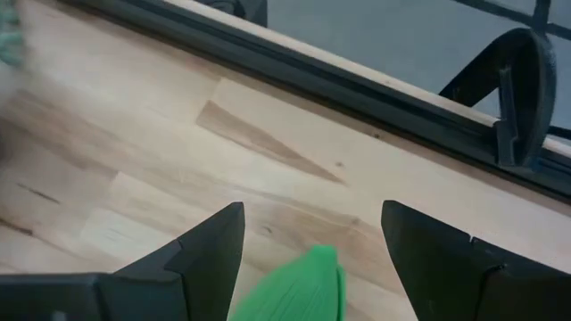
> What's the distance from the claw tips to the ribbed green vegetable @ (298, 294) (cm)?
4.2 cm.
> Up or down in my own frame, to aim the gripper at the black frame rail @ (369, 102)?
Up.
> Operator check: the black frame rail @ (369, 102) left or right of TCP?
Right.
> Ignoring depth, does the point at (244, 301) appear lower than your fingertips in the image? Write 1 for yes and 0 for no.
1.
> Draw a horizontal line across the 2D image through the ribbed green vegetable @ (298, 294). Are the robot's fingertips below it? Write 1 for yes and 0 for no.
0.
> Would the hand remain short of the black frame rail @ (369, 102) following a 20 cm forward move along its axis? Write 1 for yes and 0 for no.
0
